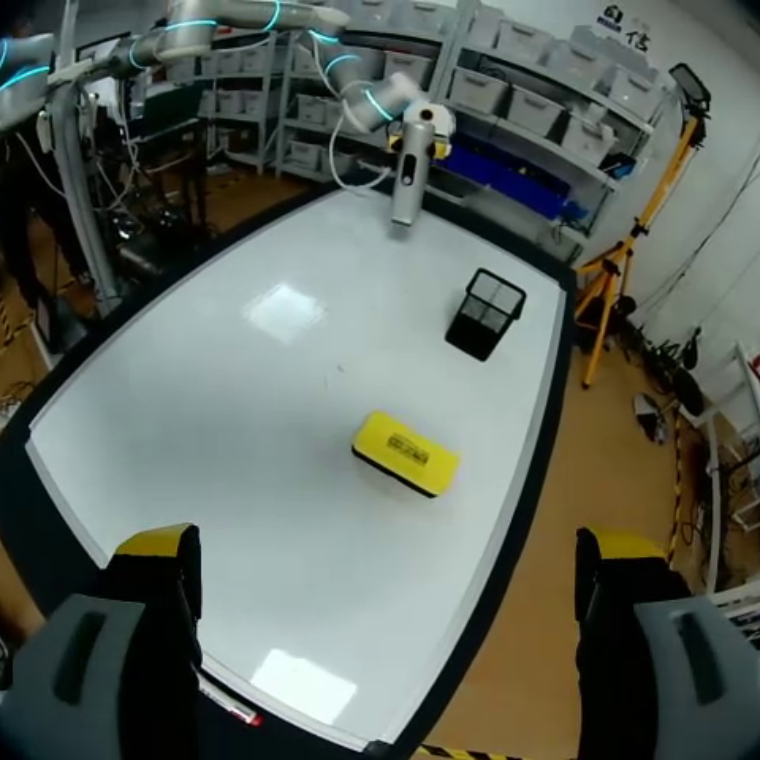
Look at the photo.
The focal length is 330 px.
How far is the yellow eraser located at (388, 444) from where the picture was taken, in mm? Approx. 348 millimeters
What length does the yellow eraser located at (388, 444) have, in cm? Approx. 10.9 centimeters
